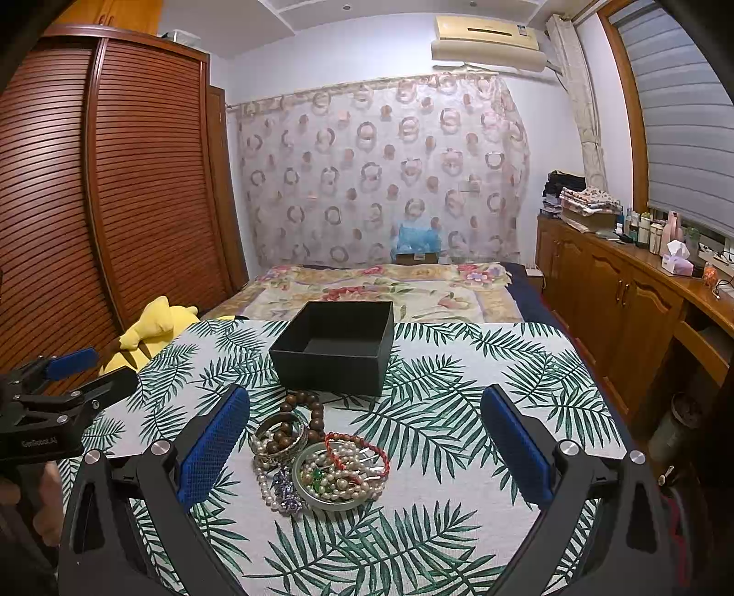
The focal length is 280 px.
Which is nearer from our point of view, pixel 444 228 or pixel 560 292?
pixel 560 292

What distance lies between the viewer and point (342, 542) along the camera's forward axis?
16.0 centimetres

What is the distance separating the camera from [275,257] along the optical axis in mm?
2377

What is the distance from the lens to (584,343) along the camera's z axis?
127.5 centimetres

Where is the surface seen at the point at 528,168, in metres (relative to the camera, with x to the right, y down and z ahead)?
(1.226, -1.063, 1.681)

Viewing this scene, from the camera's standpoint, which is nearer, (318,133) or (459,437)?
(459,437)

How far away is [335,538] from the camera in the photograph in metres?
0.16

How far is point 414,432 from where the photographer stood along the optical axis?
25.7cm

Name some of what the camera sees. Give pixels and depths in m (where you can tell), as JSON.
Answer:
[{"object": "red bracelet", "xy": [362, 451]}, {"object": "black box", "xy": [337, 346], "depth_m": 0.406}, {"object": "wooden bead string", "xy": [304, 407]}, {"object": "small round dish", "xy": [319, 502], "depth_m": 0.180}, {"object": "leaf-print cloth", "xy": [459, 413], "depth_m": 0.270}, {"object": "silver bangle", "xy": [280, 435]}]

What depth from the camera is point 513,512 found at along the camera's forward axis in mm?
159

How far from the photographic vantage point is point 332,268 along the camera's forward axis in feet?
5.34

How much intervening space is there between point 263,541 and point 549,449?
22.0 centimetres

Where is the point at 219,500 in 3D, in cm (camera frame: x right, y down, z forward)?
(-13.4, 17.6, 18.9)

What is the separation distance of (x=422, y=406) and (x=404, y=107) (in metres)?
2.13

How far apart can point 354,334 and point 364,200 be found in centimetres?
185.6

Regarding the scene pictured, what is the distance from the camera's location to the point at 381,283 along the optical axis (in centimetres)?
137.7

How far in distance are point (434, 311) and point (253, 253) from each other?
6.288 ft

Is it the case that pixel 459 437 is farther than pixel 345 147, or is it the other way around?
pixel 345 147
